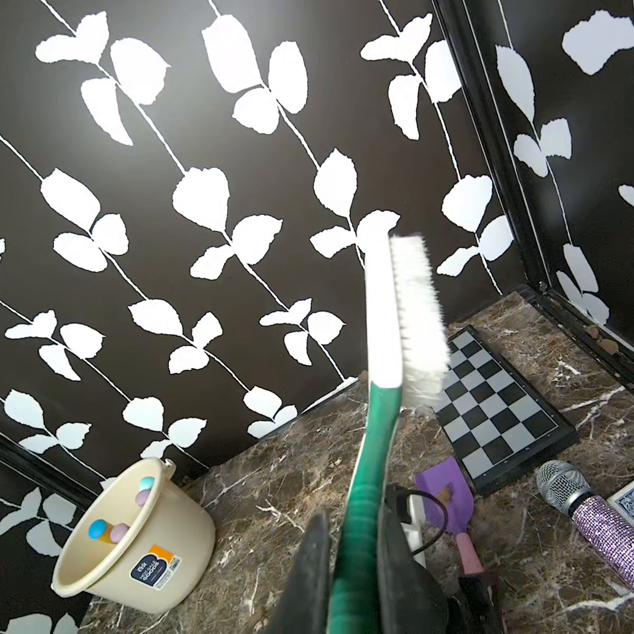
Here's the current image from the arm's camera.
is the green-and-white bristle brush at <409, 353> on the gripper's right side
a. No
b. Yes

b

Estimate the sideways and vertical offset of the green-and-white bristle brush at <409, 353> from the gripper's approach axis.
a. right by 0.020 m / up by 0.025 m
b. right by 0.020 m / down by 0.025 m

a

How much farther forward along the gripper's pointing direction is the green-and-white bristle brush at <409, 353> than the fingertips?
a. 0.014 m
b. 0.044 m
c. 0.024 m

b

